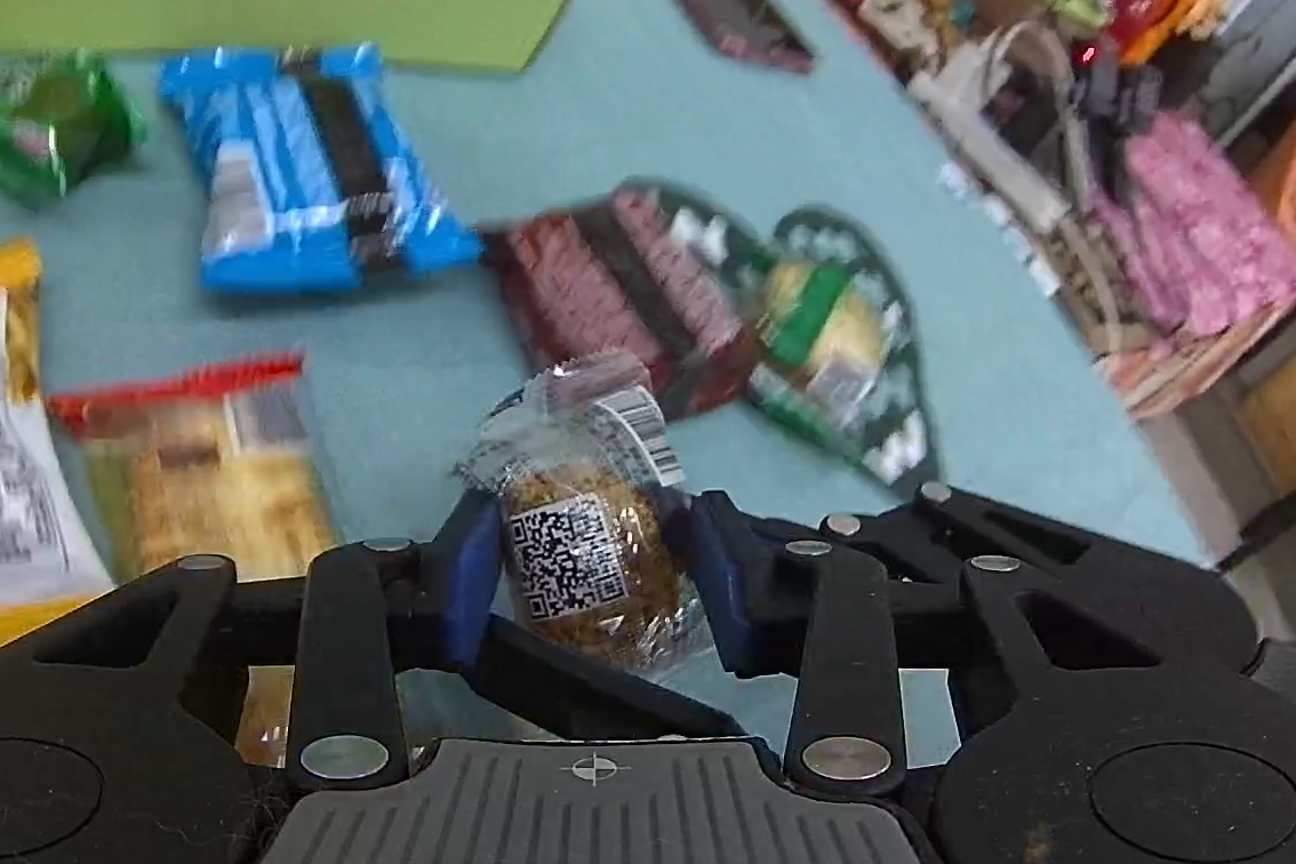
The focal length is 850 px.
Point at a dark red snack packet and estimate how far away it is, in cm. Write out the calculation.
Location: (597, 277)
Opposite edges: (580, 206), (670, 417)
Size in pixels = sqrt((670 - 580)^2 + (417 - 206)^2) = 229 px
Physical size: about 6.5 cm
Distance = focal length * physical size / size in pixels = 850 * 6.5 / 229 = 24.1 cm
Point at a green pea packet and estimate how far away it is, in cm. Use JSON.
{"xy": [38, 121], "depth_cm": 16.7}
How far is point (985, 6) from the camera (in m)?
0.836
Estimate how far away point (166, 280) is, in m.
0.196
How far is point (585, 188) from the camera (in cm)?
29.3
